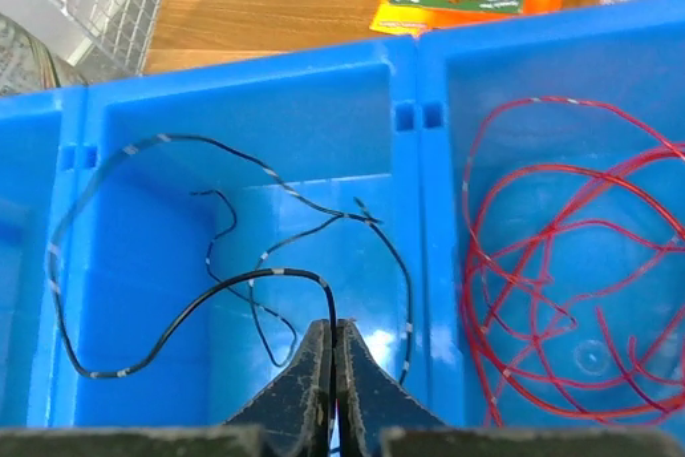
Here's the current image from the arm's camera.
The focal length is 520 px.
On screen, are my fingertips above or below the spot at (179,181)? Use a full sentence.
In the image, the fingertips are below the spot at (179,181).
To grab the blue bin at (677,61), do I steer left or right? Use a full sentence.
To bring the tool in line with the blue bin at (677,61), nudge it right.
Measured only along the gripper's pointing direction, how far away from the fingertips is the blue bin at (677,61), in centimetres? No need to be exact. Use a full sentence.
The axial distance from the jaws to the blue bin at (677,61) is 11 centimetres.
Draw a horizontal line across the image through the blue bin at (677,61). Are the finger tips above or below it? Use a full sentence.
In the image, the finger tips are below the blue bin at (677,61).
